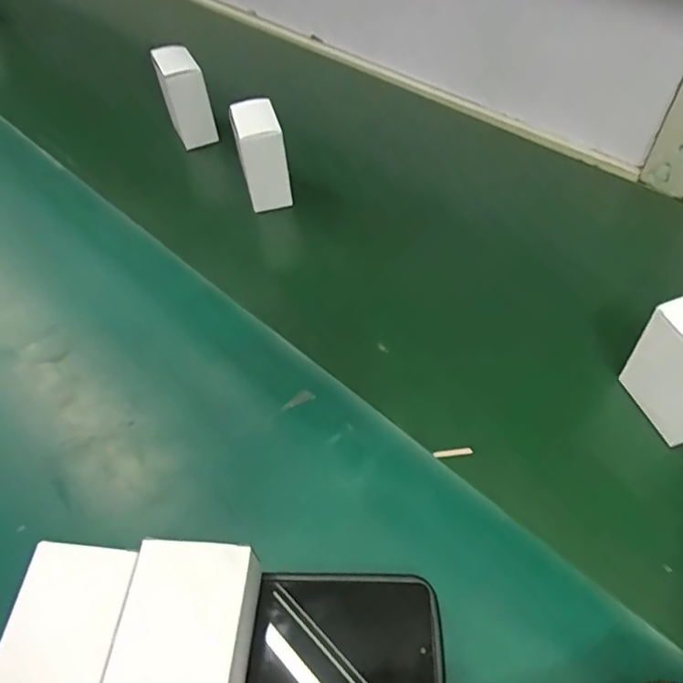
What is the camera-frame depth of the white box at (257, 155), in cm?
55.4
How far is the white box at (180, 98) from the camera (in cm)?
63.4
